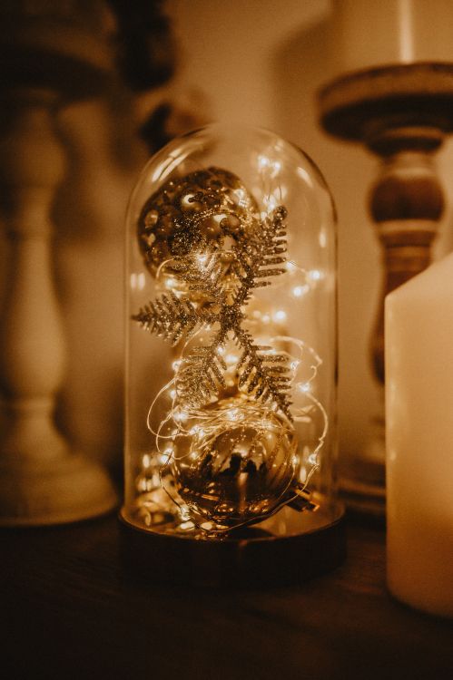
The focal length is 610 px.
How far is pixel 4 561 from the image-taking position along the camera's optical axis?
0.50 metres

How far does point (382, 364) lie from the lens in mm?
605

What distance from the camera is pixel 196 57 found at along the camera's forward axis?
2.59ft

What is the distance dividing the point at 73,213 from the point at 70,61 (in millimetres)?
202

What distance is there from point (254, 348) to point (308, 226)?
7.9 inches

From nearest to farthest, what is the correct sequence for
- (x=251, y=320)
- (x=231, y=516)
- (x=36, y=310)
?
(x=231, y=516) → (x=251, y=320) → (x=36, y=310)

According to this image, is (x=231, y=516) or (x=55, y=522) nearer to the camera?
(x=231, y=516)

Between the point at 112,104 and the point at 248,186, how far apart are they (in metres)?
0.32

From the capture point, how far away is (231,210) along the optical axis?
48cm

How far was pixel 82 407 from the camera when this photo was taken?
779mm

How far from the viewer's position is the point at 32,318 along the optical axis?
0.67m

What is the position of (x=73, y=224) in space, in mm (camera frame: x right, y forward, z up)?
(-199, 786, 150)

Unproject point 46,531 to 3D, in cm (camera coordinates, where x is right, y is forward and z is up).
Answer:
(-17, 59, -19)

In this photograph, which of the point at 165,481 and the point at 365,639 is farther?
the point at 165,481

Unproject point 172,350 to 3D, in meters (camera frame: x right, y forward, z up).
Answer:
(-0.05, 0.61, -0.01)

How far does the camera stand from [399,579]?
398mm

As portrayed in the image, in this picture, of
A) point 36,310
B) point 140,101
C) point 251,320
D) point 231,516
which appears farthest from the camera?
point 140,101

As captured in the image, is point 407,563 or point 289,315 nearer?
point 407,563

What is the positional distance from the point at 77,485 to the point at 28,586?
0.19 metres

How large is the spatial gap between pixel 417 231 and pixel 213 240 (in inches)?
9.4

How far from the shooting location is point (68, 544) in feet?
1.79

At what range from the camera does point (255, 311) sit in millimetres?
537

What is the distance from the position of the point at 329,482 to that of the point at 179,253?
0.27 meters
